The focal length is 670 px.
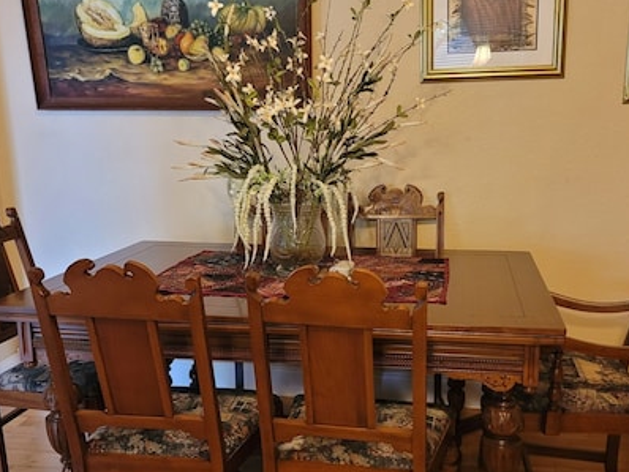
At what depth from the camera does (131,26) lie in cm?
291

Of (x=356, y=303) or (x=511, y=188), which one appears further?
(x=511, y=188)

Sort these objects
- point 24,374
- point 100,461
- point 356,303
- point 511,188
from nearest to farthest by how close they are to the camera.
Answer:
point 356,303
point 100,461
point 24,374
point 511,188

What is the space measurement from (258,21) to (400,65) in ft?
1.95

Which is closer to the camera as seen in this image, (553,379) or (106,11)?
(553,379)

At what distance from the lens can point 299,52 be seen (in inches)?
92.8

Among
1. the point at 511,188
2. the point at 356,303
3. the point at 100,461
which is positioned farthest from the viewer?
the point at 511,188

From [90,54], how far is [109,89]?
0.16 m

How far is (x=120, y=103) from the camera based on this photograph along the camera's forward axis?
2.99 m

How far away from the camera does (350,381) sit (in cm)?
151

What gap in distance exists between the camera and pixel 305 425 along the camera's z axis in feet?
5.23

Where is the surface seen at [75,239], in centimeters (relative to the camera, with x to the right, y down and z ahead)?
(-112, 2, 321)

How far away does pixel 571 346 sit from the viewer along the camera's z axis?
180 cm

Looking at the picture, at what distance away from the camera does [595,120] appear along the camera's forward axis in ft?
8.65

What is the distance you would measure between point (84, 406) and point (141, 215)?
3.80 feet

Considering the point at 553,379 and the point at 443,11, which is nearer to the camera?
the point at 553,379

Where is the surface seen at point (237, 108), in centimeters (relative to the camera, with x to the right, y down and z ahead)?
(-24, -40, 214)

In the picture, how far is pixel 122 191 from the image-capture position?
10.2 ft

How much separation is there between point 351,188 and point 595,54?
1083 millimetres

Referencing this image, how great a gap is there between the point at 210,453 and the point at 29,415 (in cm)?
174

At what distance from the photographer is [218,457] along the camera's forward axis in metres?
1.68

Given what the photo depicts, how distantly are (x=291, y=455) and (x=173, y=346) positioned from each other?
1.56ft

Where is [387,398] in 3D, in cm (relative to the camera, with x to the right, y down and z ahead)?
(33, 73, 291)
